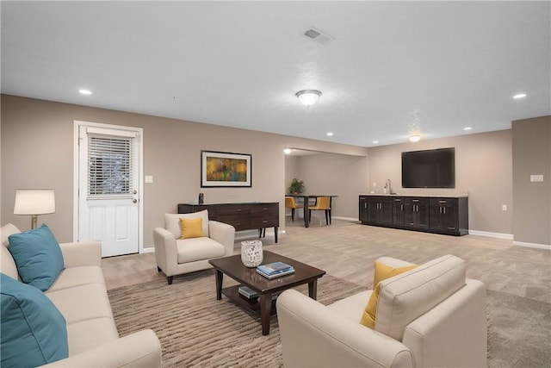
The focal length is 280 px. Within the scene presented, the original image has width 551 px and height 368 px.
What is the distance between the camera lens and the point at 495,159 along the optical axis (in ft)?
20.4

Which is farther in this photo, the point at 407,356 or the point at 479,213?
the point at 479,213

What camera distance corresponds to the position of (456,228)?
621cm

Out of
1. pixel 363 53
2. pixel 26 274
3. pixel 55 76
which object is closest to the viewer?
pixel 26 274

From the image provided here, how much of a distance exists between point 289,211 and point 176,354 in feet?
29.2

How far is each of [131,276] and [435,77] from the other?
14.4 feet

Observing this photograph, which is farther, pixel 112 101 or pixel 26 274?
pixel 112 101

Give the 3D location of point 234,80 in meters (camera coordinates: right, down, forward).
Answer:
(-0.48, -1.22, 3.28)

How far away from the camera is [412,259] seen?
4273 mm

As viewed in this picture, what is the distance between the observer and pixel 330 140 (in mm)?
7633

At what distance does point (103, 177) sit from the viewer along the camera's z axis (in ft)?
14.5

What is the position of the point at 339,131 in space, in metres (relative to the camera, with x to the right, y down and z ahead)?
(1.46, -1.20, 6.31)

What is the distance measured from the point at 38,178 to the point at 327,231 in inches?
223

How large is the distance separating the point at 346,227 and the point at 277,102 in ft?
14.8

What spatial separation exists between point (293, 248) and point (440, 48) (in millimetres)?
3695

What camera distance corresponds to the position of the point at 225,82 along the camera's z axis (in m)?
3.33

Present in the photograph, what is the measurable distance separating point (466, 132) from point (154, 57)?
6.64 m

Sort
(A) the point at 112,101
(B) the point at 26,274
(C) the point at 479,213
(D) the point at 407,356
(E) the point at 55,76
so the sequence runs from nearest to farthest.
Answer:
(D) the point at 407,356 < (B) the point at 26,274 < (E) the point at 55,76 < (A) the point at 112,101 < (C) the point at 479,213

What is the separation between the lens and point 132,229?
464cm

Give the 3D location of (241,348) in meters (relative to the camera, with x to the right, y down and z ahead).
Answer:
(-0.24, 1.17, 1.97)

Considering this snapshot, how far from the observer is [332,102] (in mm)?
4109

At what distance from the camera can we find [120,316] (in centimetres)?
243
